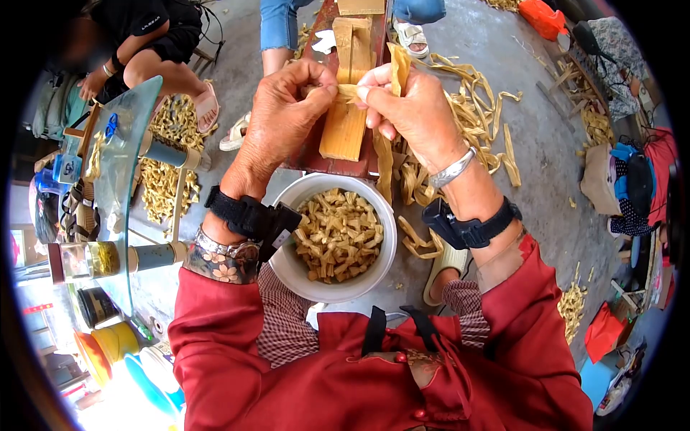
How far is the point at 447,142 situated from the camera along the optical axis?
0.166 m

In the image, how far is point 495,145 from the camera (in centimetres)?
64.3

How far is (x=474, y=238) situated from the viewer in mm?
195

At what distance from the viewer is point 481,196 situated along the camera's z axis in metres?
0.172

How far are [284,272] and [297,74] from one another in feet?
1.294

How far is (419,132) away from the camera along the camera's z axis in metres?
0.172

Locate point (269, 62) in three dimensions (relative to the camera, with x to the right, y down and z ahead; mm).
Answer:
(-232, -458, 524)

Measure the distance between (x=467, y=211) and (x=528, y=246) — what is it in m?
0.083

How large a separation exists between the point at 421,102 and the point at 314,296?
39.6 cm

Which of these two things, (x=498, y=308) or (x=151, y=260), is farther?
(x=151, y=260)

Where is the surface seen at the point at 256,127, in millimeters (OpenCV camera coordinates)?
(-78, -75, 171)

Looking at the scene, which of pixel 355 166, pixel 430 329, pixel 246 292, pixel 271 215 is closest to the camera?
pixel 246 292

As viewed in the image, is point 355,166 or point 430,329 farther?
point 430,329

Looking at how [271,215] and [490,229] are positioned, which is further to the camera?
[271,215]

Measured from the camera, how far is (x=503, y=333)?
182 millimetres

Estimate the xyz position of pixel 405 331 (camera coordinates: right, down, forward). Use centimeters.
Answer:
(10.2, 20.6, 33.9)

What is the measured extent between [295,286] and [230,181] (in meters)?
0.316

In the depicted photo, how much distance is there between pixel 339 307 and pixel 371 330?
354 millimetres

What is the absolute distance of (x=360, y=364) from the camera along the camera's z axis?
8.28 inches

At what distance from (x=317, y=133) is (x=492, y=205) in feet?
0.688

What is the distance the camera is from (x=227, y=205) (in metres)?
0.178

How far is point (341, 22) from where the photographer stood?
0.529 ft

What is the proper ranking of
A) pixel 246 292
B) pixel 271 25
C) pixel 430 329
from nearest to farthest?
1. pixel 246 292
2. pixel 430 329
3. pixel 271 25
